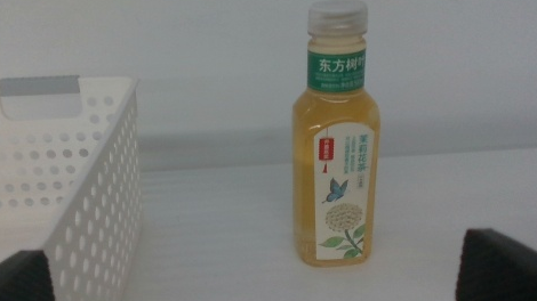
1. Is it wrong to say that the tea bottle @ <335, 152> sits right of the dustbin @ <6, 197> from the camera's point of view?
no
2. If this image is rotated 90 degrees counterclockwise, would the tea bottle @ <335, 152> end up above or below the gripper?
above
3. Should the gripper head right in the camera's view if it wants to get sideways closer to the dustbin @ <6, 197>?
no
